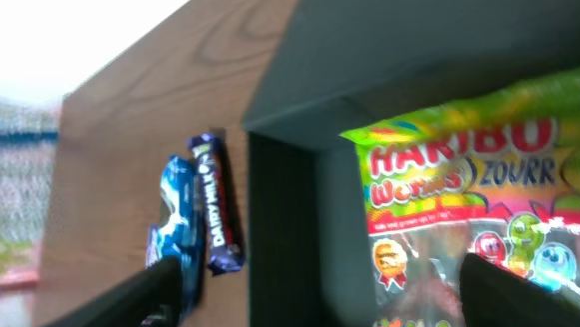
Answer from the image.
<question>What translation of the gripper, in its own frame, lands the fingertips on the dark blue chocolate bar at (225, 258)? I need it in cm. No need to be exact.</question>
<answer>left by 8 / down by 13 / forward by 16</answer>
